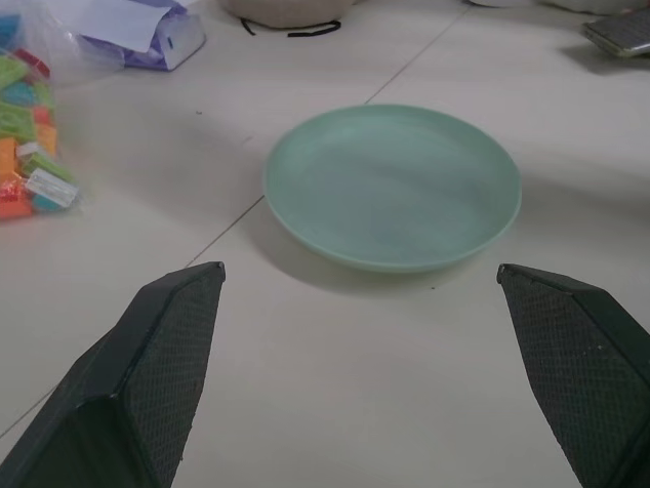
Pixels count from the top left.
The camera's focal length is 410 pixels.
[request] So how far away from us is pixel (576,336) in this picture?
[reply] approx. 2.9 in
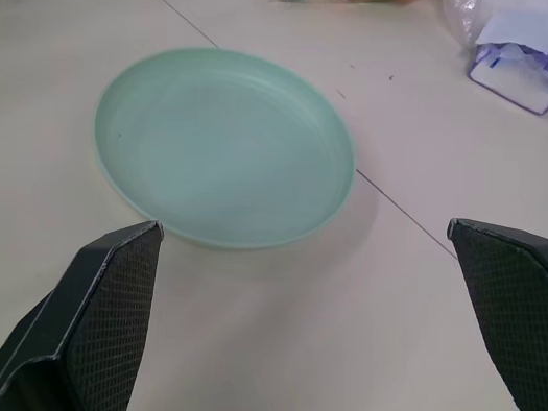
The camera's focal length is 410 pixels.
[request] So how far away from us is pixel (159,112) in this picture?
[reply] approx. 12.5 in
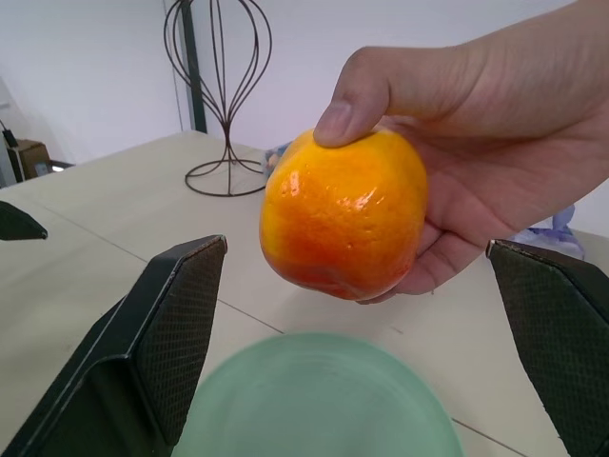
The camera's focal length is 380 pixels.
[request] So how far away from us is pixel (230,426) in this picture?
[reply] approx. 10.7 in
